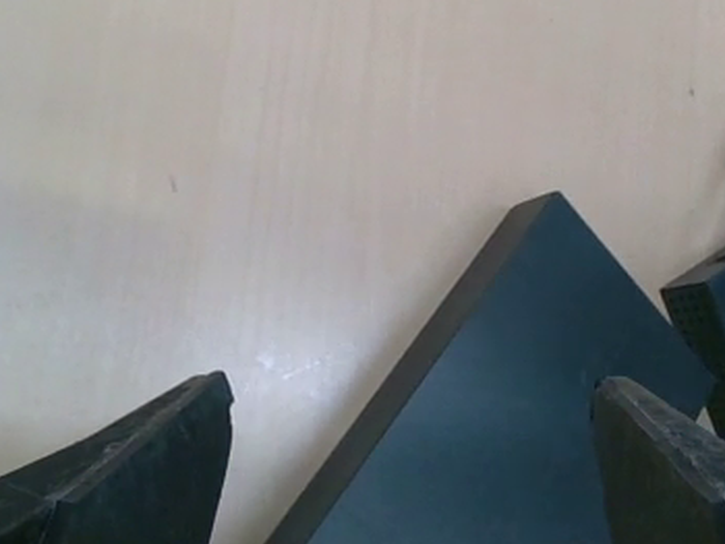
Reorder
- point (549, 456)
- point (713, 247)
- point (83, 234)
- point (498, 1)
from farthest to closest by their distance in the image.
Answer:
point (713, 247) → point (498, 1) → point (549, 456) → point (83, 234)

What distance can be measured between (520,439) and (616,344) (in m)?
0.052

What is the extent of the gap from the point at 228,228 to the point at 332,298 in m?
0.037

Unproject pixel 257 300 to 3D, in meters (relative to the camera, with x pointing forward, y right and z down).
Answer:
(0.239, -0.030, 0.009)

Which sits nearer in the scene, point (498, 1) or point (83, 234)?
point (83, 234)

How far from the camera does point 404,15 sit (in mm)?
280

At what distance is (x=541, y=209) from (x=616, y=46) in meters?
0.104

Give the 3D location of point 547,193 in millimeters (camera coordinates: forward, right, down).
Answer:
(272, 63, -27)

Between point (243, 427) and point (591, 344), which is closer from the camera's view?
point (243, 427)

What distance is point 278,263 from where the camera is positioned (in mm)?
244

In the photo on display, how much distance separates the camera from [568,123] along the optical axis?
1.007 feet

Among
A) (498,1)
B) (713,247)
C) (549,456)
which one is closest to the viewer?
(549,456)

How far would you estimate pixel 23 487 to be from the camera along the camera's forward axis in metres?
0.096

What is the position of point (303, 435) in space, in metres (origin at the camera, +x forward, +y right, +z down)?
(0.239, -0.017, 0.048)

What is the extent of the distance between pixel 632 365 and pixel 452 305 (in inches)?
2.75

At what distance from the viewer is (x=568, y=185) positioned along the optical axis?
302mm

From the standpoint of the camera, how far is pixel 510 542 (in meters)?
0.241

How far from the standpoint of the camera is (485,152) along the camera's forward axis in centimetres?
28.6

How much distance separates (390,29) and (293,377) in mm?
122

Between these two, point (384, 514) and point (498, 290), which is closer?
point (384, 514)

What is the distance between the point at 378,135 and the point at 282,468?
110 millimetres

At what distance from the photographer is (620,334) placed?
27.3 centimetres

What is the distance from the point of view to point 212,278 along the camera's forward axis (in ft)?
0.769
